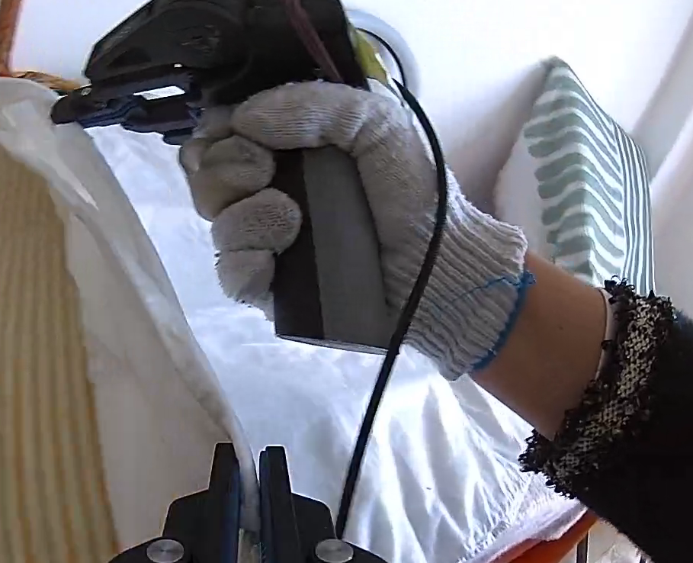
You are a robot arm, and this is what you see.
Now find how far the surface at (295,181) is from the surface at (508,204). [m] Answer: 0.843
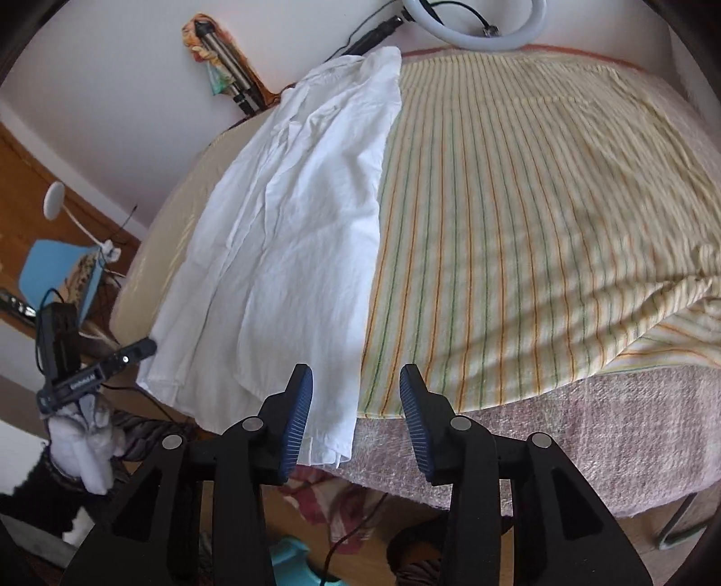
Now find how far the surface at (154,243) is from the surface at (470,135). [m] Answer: 0.570
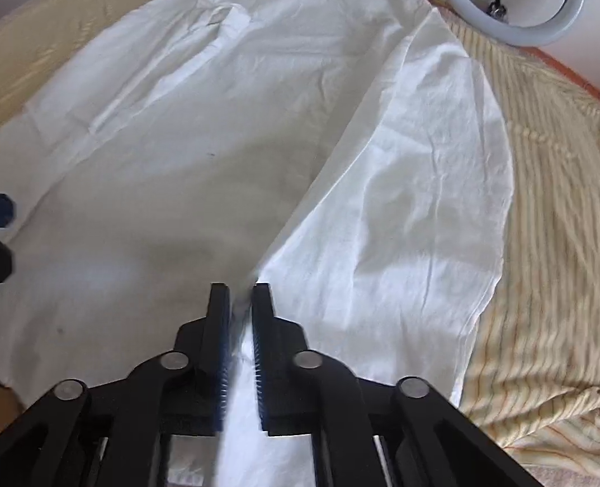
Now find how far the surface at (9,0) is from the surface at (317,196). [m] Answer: 1.454
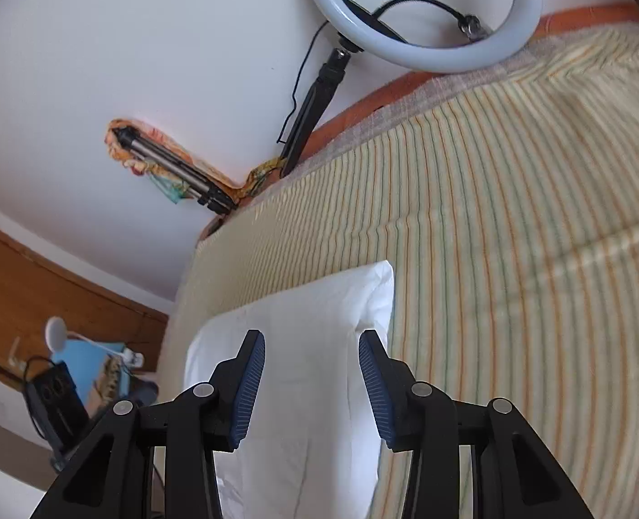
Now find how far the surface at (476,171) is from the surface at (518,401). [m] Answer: 0.156
